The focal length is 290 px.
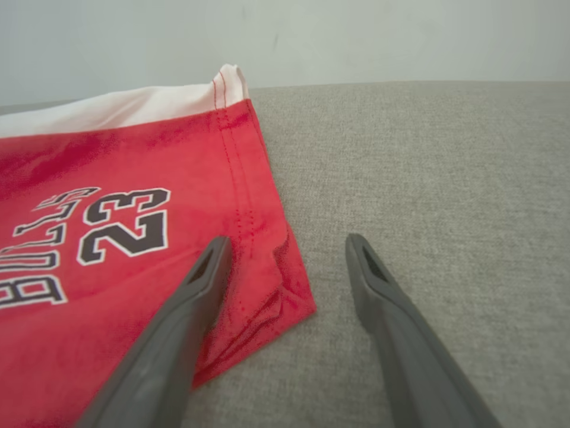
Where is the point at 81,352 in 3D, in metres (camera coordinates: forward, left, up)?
(0.081, 0.058, -0.039)

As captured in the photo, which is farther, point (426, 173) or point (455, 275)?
point (426, 173)

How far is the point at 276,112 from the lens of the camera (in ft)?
0.66

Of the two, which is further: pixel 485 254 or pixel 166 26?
pixel 166 26

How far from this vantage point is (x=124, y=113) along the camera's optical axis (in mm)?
156

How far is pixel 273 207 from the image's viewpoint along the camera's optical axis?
0.12 meters

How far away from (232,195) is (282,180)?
1.02 inches

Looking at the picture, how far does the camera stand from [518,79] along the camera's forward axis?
33.1 cm

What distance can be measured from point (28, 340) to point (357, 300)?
97mm

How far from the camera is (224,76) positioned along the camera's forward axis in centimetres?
15.9

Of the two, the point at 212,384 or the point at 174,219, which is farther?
the point at 174,219

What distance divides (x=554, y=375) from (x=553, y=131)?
133 mm

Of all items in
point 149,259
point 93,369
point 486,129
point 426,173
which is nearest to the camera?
point 93,369

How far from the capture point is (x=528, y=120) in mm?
153

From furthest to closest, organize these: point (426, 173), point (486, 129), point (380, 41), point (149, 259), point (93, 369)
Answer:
1. point (380, 41)
2. point (486, 129)
3. point (426, 173)
4. point (149, 259)
5. point (93, 369)

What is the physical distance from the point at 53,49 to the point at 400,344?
22.91 inches

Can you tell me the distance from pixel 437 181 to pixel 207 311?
107 mm

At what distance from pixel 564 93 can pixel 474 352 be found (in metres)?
0.19

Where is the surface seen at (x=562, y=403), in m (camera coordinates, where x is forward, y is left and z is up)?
(0.062, -0.069, -0.047)

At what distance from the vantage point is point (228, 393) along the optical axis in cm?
7.7

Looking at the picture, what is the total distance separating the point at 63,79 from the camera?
46.4 centimetres

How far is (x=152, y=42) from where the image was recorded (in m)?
0.40

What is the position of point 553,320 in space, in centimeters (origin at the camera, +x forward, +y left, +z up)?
(7.6, -7.8, -3.1)
